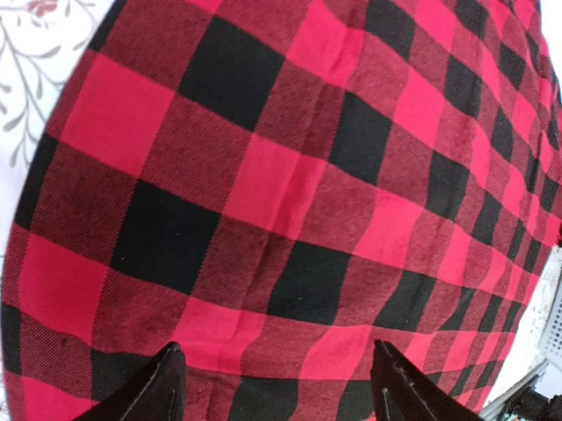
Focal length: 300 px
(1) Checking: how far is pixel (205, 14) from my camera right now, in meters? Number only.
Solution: 0.110
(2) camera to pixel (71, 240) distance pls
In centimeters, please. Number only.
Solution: 10.4
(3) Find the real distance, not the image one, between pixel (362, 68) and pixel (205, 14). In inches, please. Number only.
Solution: 3.4
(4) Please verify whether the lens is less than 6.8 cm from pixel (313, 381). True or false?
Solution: false
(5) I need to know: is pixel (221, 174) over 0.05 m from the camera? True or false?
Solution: true
